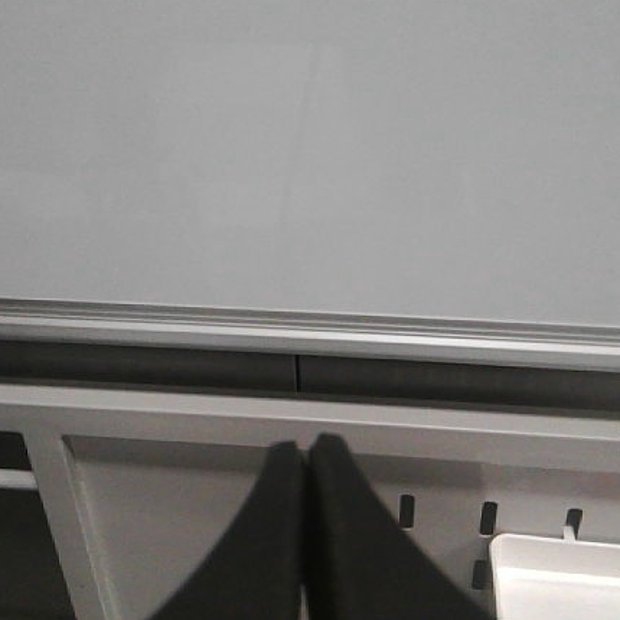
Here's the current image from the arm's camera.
Q: Looking at the image, is the whiteboard near x=454, y=144 situated on the gripper's left or right?
A: right
Q: How far forward must the end effector still travel before its fingertips draw even with the whiteboard near x=454, y=144? Roughly is fine.
A: 0.16m
